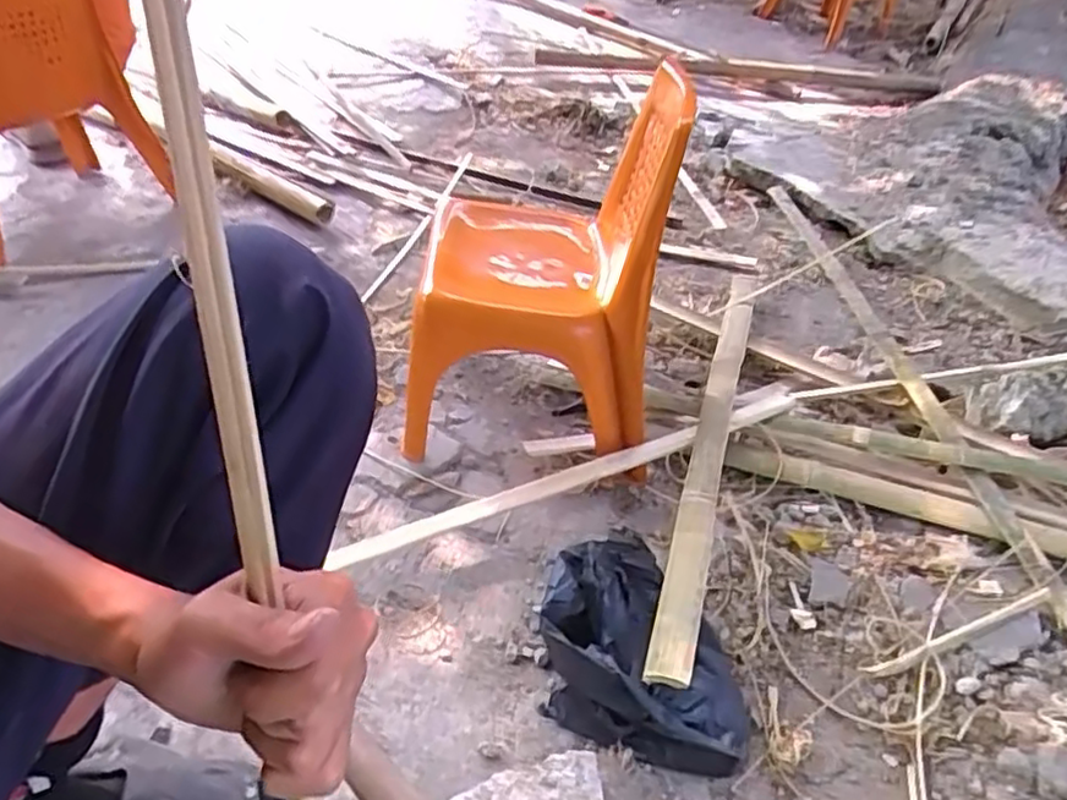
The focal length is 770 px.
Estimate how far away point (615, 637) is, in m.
0.68
